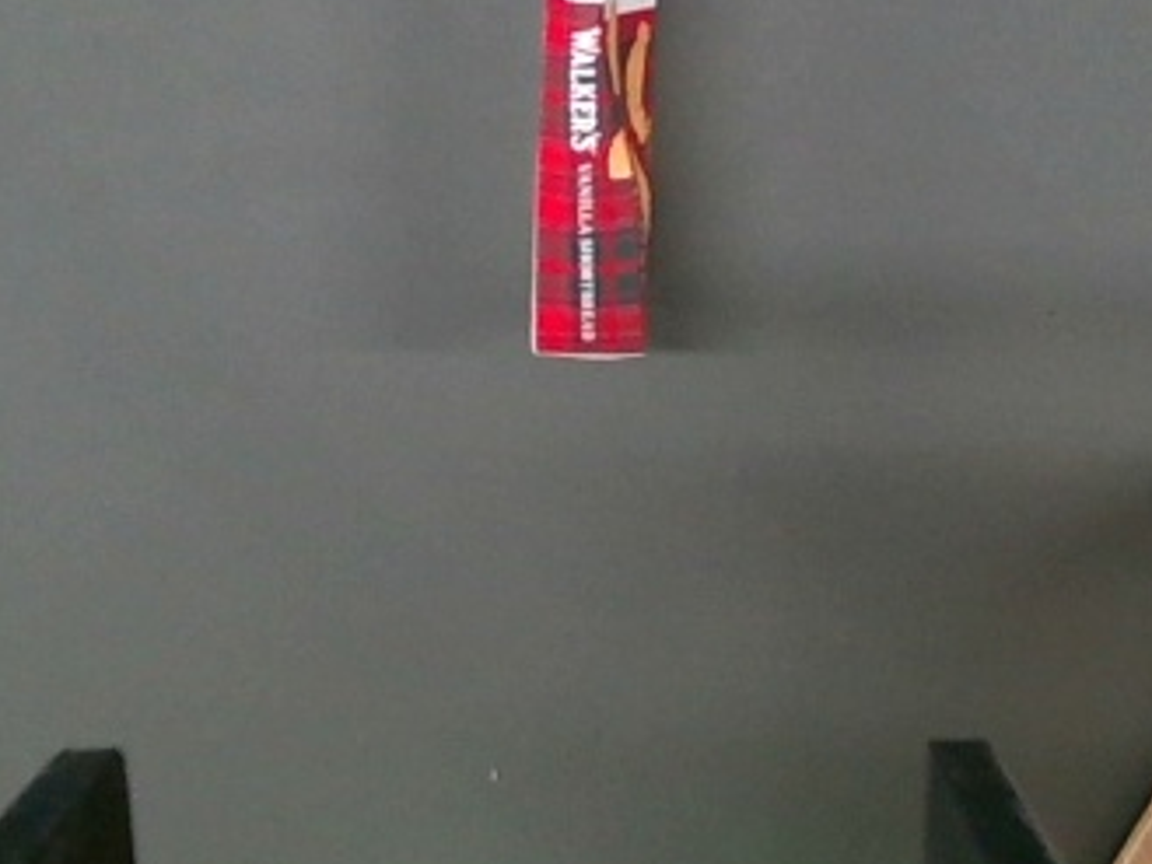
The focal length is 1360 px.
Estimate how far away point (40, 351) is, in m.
0.608
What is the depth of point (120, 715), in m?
0.659
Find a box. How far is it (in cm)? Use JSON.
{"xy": [604, 47], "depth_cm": 47.2}
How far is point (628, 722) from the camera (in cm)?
65.5
